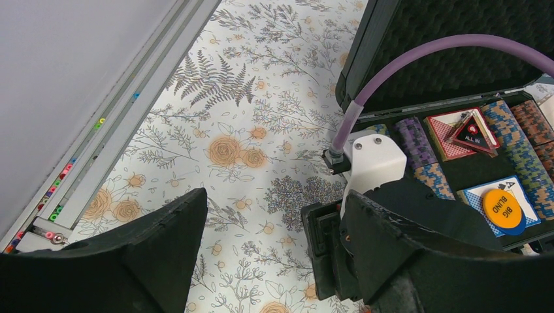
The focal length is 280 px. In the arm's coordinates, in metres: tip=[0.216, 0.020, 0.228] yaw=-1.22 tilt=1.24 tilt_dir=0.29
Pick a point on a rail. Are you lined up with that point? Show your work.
Rail: at (112, 121)
Going straight down, the gripper lands at: (249, 235)
Gap right in the image ≈ -0.201 m
Gap up in the image ≈ 0.158 m
Image right, in the arm's axes = (cos(yaw), sin(yaw)) = (cos(-1.22), sin(-1.22)) = (0.344, -0.939)
Image up, in the arm's axes = (-sin(yaw), cos(yaw)) = (0.939, 0.344)
Move = gap right * image right + gap up * image up = -0.201 * (0.344, -0.939) + 0.158 * (0.939, 0.344) = (0.079, 0.243) m
Goal = tip + move = (0.216, 0.020) + (0.079, 0.243) = (0.295, 0.263) m
Distance to move = sqrt(0.079^2 + 0.243^2) = 0.256 m
Lined up (within 0.02 m)? 0.256 >= 0.02, so no
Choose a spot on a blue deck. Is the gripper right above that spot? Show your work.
Blue deck: at (475, 198)
Going straight down, the gripper lands at: (249, 235)
Gap right in the image ≈ 0.279 m
Gap up in the image ≈ 0.042 m
Image right, in the arm's axes = (cos(yaw), sin(yaw)) = (cos(-1.22), sin(-1.22)) = (0.344, -0.939)
Image up, in the arm's axes = (-sin(yaw), cos(yaw)) = (0.939, 0.344)
Move = gap right * image right + gap up * image up = 0.279 * (0.344, -0.939) + 0.042 * (0.939, 0.344) = (0.135, -0.248) m
Goal = tip + move = (0.216, 0.020) + (0.135, -0.248) = (0.351, -0.228) m
Distance to move = sqrt(0.135^2 + (-0.248)^2) = 0.282 m
Lined up (within 0.02 m)? 0.282 >= 0.02, so no
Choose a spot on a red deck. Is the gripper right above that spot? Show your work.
Red deck: at (451, 131)
Going straight down, the gripper lands at: (249, 235)
Gap right in the image ≈ 0.269 m
Gap up in the image ≈ 0.137 m
Image right, in the arm's axes = (cos(yaw), sin(yaw)) = (cos(-1.22), sin(-1.22)) = (0.344, -0.939)
Image up, in the arm's axes = (-sin(yaw), cos(yaw)) = (0.939, 0.344)
Move = gap right * image right + gap up * image up = 0.269 * (0.344, -0.939) + 0.137 * (0.939, 0.344) = (0.221, -0.205) m
Goal = tip + move = (0.216, 0.020) + (0.221, -0.205) = (0.437, -0.185) m
Distance to move = sqrt(0.221^2 + (-0.205)^2) = 0.301 m
Lined up (within 0.02 m)? 0.301 >= 0.02, so no
